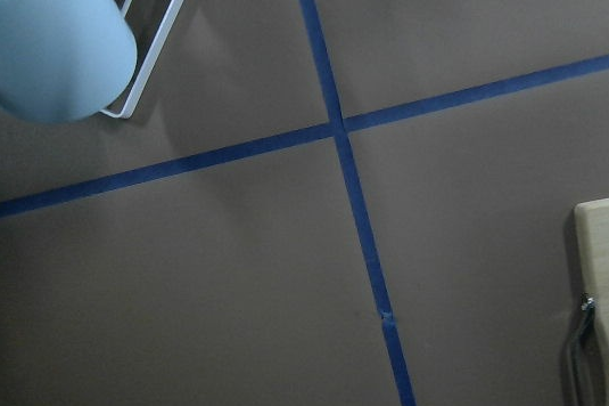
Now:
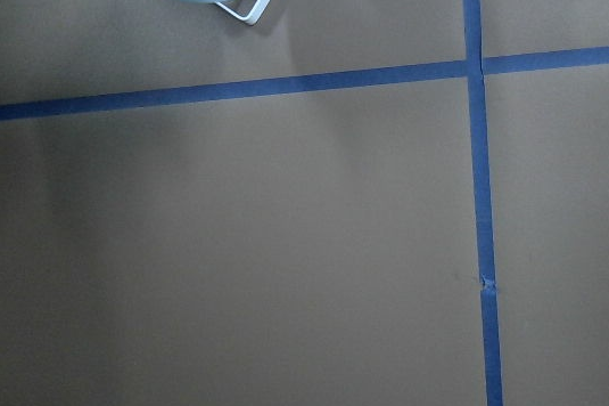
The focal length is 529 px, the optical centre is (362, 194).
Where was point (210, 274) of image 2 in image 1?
[125, 358]
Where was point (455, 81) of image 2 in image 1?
[324, 142]
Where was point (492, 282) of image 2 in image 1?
[389, 314]
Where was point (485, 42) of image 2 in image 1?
[343, 105]
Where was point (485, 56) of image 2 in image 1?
[345, 116]
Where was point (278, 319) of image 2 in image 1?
[198, 388]
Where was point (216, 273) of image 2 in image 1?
[131, 355]
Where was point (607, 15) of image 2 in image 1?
[442, 66]
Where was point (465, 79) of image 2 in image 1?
[331, 139]
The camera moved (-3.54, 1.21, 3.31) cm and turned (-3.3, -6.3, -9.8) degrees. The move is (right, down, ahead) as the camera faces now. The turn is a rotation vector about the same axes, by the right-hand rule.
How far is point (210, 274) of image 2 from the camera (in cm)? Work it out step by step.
Same point in image 1: (125, 358)
Lens distortion: small
Without the rotation = (125, 358) rotated by (3.3, 6.3, 9.8) degrees = (174, 284)
Parallax in x = 174 − 210 = -36 px
Pixels from centre = 174 − 362 = -188 px
Depth = (focal length × move right − pixels from centre × move ahead) ÷ parallax = (529 × (-3.54) − (-188) × 3.31) ÷ (-36) = (-1872.66 − (-622.28)) ÷ (-36) = -1250.38 ÷ (-36) = 34.7 cm
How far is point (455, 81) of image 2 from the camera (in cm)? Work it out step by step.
Same point in image 1: (324, 142)
Lens distortion: small
Without the rotation = (324, 142) rotated by (3.3, 6.3, 9.8) degrees = (394, 110)
Parallax in x = 394 − 455 = -61 px
Pixels from centre = 394 − 362 = 32 px
Depth = (focal length × move right − pixels from centre × move ahead) ÷ parallax = (529 × (-3.54) − 32 × 3.31) ÷ (-61) = (-1872.66 − 105.92) ÷ (-61) = -1978.58 ÷ (-61) = 32.4 cm
